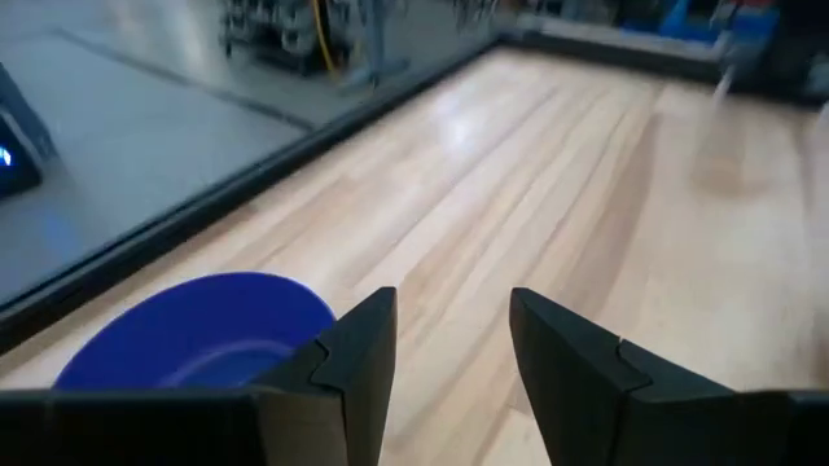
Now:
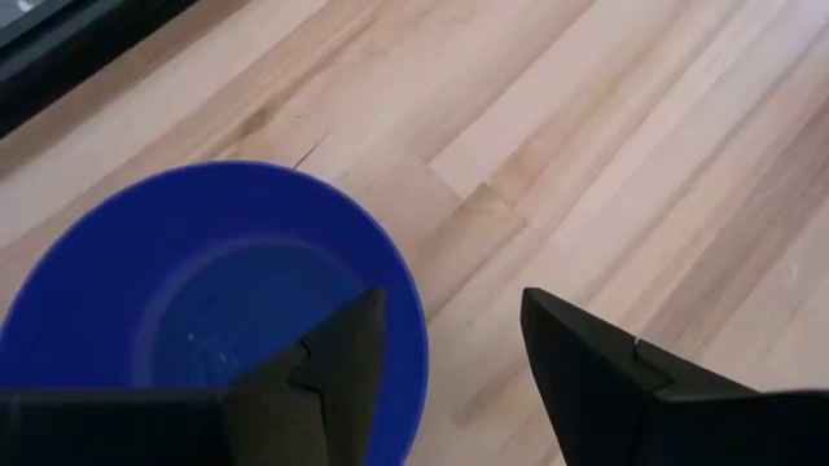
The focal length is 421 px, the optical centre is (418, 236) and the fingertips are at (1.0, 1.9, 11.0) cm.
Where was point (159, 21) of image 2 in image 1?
[176, 244]
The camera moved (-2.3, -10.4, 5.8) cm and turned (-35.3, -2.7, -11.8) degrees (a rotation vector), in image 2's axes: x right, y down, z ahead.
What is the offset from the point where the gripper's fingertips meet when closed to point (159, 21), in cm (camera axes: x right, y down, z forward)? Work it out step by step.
Same point in image 1: (176, 244)
Lens distortion: small
Without the rotation = (176, 244) rotated by (35.3, 2.7, 11.8) degrees = (181, -110)
Parallax in y = -110 - 21 = -131 px
Pixels from centre = -110 - 236 = -346 px
Depth = (focal length * move down - pixels from centre * move ahead) / parallax = (421 * (-10.4) - (-346) * 5.8) / (-131) = (-4378.4 - (-2006.8)) / (-131) = -2371.6 / (-131) = 18.1 cm
Right of the camera ~ -11.3 cm
Down from the camera ~ -9.4 cm
Offset = (right, down, depth) - fingertips = (-11.3, -9.4, 18.1) - (1.0, 1.9, 11.0) = (-12.3, -11.3, 7.1) cm
Between the fingers? no
